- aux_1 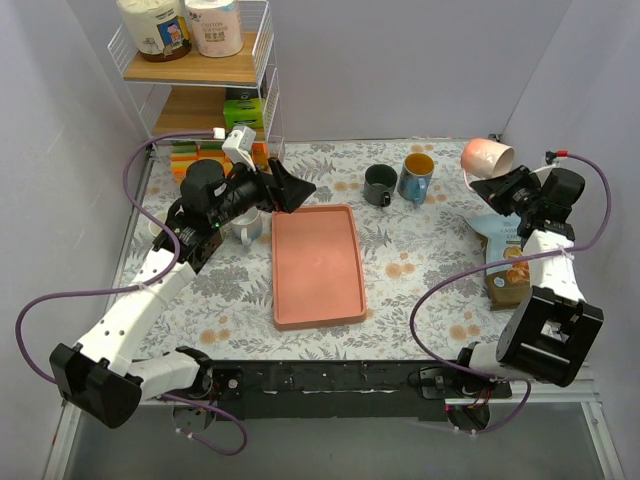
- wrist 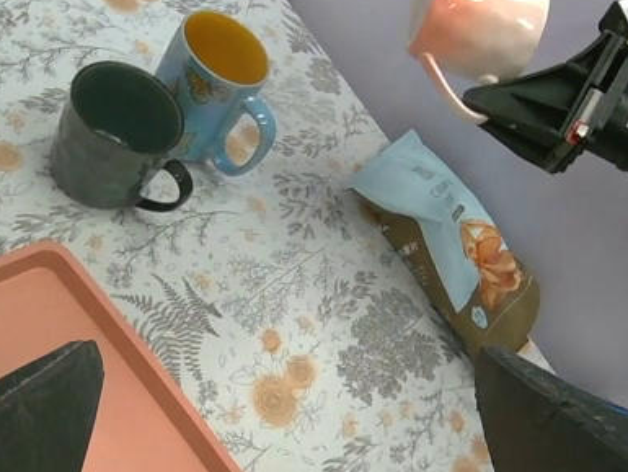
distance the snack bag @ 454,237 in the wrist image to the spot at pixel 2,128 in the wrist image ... 45 cm
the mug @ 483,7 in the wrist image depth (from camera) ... 49 cm
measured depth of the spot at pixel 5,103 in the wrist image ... 54 cm
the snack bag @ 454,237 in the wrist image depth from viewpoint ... 69 cm
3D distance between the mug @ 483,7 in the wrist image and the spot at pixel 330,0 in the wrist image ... 42 cm
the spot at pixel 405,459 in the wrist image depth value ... 58 cm
